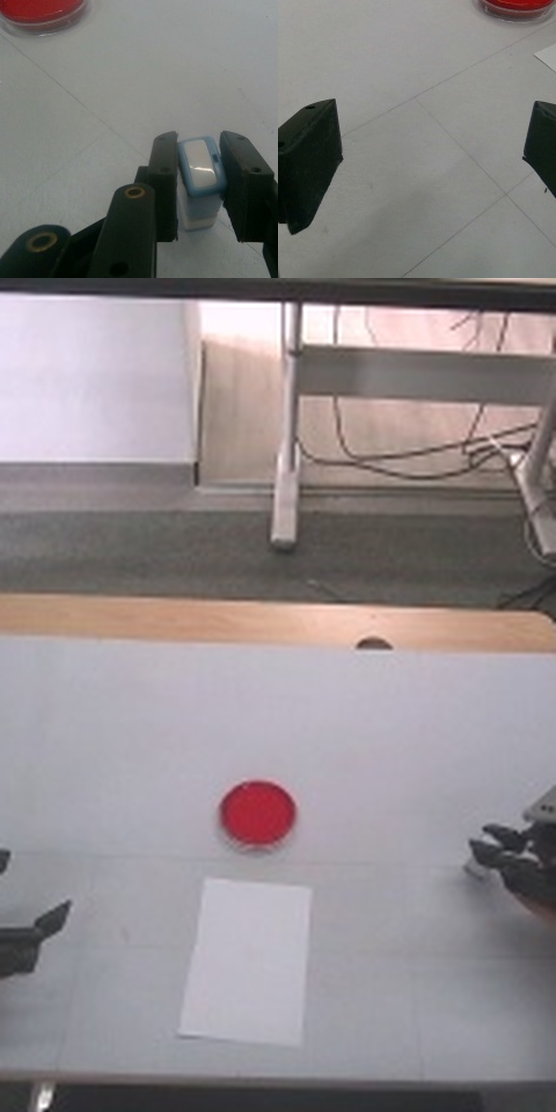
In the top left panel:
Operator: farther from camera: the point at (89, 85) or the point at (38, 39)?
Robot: That would be the point at (38, 39).
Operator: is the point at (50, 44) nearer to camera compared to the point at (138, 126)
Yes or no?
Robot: No.
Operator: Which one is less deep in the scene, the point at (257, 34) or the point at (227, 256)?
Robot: The point at (227, 256), it seems.
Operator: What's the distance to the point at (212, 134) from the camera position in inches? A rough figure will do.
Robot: 6 inches or so.
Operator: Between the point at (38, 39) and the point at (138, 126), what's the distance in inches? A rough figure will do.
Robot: It's about 5 inches.
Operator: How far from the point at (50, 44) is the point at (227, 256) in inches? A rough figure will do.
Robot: Best guess: 8 inches.
